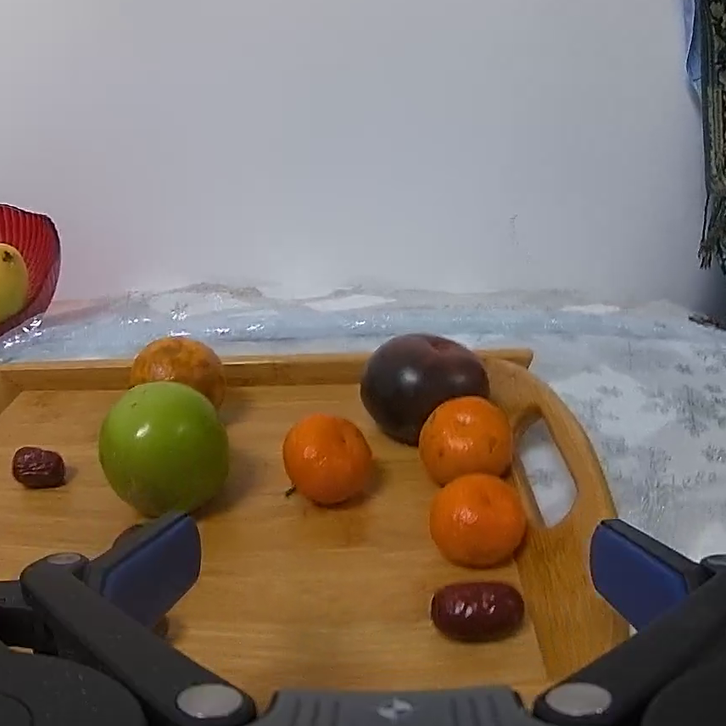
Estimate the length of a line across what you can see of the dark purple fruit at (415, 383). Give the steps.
Physical size ≈ 5.9 cm
Edges: (370, 414), (468, 349)
Size in the image = √((468 - 370)² + (414 - 349)²) = 118 px
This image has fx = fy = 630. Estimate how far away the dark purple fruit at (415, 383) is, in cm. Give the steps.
Distance from the camera = focal length · physical size / size in the image = 630 · 5.9 / 118 = 31.5 cm
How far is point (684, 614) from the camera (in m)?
0.073
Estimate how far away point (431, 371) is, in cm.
30.5
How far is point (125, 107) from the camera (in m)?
0.633
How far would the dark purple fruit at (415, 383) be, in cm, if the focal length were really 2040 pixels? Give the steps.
Distance from the camera = focal length · physical size / size in the image = 2040 · 5.9 / 118 = 102.0 cm
